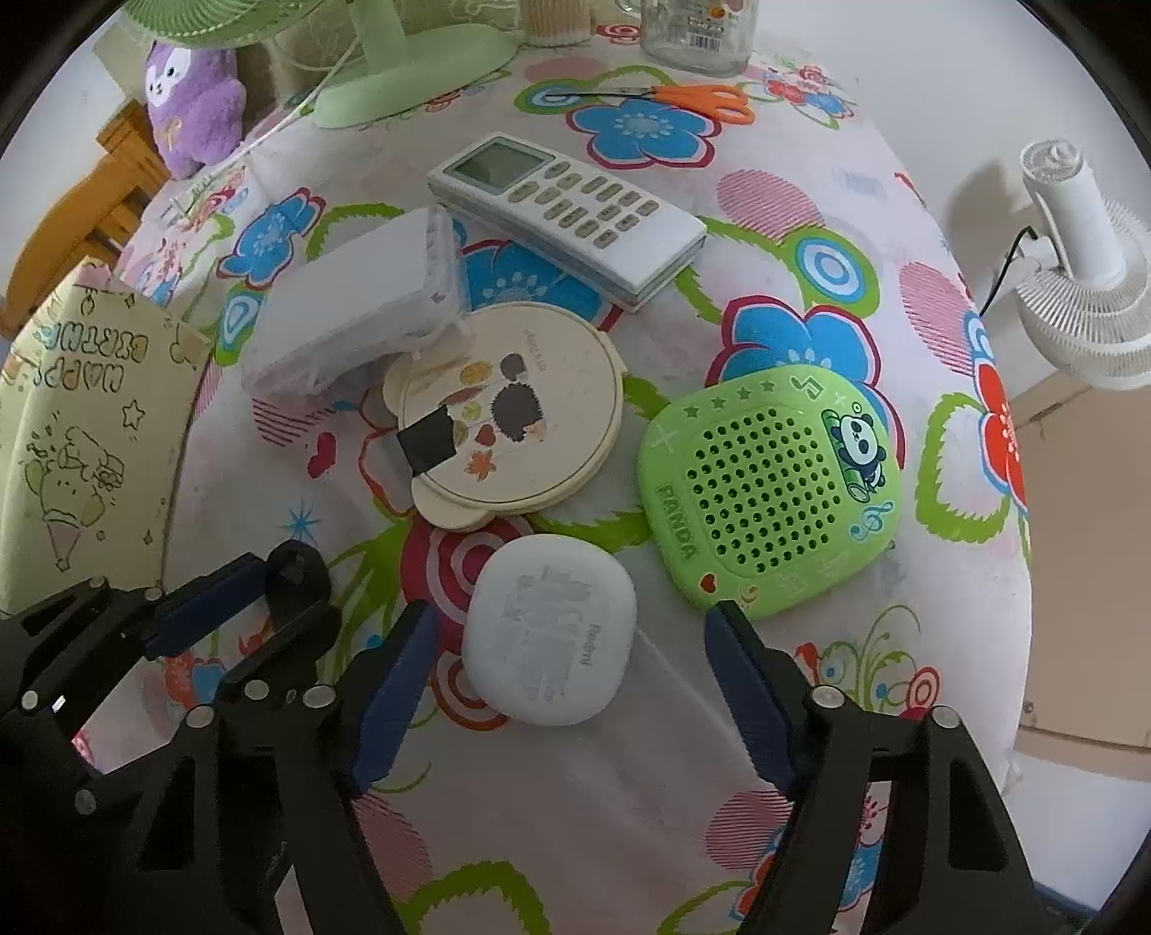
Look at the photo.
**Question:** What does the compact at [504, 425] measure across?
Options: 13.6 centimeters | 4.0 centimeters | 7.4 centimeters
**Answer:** 7.4 centimeters

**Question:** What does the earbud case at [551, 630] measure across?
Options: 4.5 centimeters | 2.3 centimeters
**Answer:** 4.5 centimeters

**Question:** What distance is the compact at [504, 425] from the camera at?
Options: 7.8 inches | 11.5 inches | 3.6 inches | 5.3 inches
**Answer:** 5.3 inches

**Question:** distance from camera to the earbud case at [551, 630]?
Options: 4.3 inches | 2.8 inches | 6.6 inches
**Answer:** 4.3 inches

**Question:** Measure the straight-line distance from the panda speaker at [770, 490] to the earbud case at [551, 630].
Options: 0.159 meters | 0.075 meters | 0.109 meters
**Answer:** 0.075 meters

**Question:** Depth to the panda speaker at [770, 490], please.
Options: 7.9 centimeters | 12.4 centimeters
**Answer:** 12.4 centimeters

